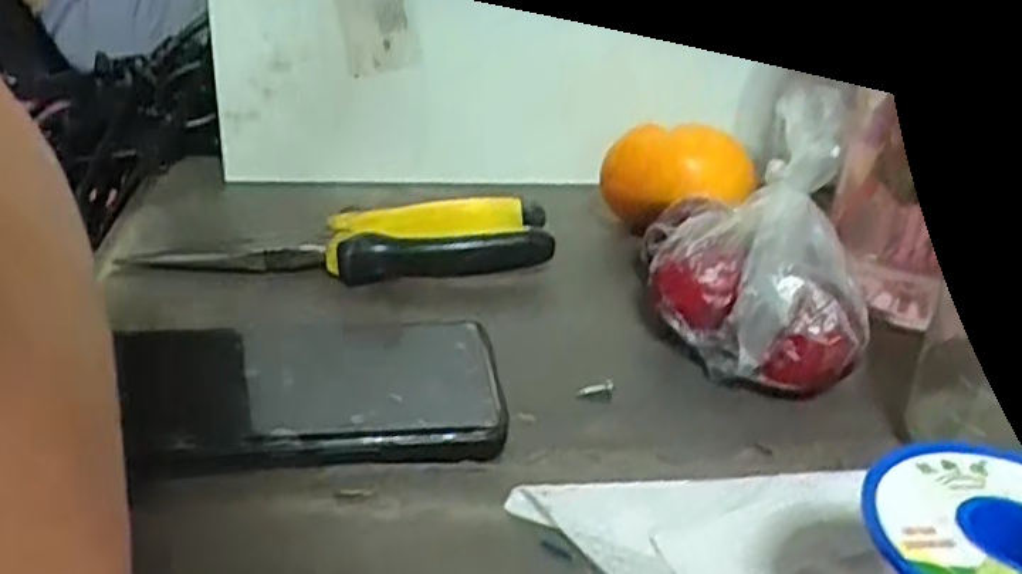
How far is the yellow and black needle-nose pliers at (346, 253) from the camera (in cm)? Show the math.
Edges: (123, 262), (545, 220)
Physical size across the view: about 18.9 cm
Size in the image = sqrt((545 - 123)^2 + (262 - 220)^2) = 424 px
Focal length: about 890 px
Depth = focal length * physical size / size in the image = 890 * 18.9 / 424 = 39.7 cm
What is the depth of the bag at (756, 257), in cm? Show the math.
Edges: (796, 87), (796, 395)
Physical size across the view: about 12.8 cm
Size in the image = 395 - 87 = 308 px
Depth = focal length * physical size / size in the image = 890 * 12.8 / 308 = 37.0 cm
